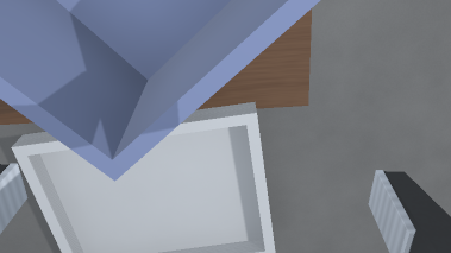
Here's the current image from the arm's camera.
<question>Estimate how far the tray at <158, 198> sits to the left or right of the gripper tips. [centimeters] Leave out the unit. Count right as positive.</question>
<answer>-4.9</answer>
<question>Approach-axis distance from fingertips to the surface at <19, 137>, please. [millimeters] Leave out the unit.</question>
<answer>136</answer>
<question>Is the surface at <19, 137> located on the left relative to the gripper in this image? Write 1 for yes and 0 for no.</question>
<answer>1</answer>
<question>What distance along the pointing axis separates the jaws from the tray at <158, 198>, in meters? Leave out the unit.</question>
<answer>0.137</answer>
